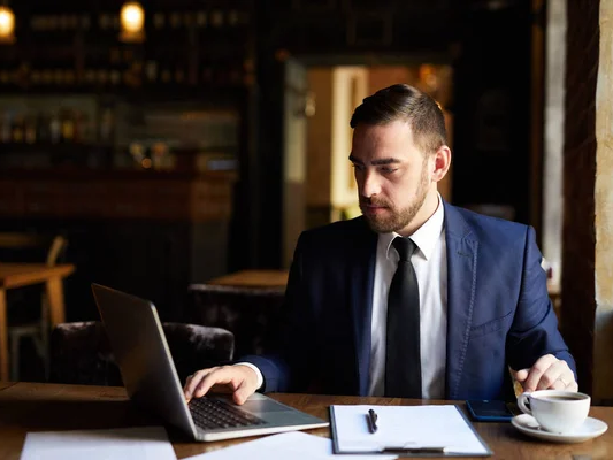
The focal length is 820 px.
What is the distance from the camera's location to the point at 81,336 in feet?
6.81

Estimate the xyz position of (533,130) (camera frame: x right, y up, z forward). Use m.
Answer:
(1.96, 0.86, 7.12)

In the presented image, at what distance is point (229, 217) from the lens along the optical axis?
7.90 m

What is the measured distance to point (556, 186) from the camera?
5.52 meters

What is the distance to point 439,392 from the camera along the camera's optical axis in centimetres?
187

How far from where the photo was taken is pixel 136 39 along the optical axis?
22.7 ft

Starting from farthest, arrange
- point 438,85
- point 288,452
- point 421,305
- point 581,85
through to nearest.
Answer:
1. point 438,85
2. point 581,85
3. point 421,305
4. point 288,452

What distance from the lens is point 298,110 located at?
8.56 m

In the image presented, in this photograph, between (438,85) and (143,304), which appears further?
(438,85)

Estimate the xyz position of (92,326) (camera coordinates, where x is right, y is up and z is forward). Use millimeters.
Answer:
(-547, -245, 2099)

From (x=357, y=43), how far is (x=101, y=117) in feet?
9.27

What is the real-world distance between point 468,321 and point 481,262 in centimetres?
14

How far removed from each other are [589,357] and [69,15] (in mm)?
7776

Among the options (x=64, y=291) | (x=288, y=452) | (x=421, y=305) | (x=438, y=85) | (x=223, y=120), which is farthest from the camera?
(x=438, y=85)

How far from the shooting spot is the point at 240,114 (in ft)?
27.3

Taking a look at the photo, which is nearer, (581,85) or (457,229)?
(457,229)

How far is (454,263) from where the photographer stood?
6.18 feet

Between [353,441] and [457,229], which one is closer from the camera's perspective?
[353,441]

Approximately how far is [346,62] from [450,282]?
655 centimetres

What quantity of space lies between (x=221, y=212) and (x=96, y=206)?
1.17 m

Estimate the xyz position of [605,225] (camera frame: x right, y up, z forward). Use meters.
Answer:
(0.72, 0.01, 1.97)

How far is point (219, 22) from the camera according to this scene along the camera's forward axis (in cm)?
835

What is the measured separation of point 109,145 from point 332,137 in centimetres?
378
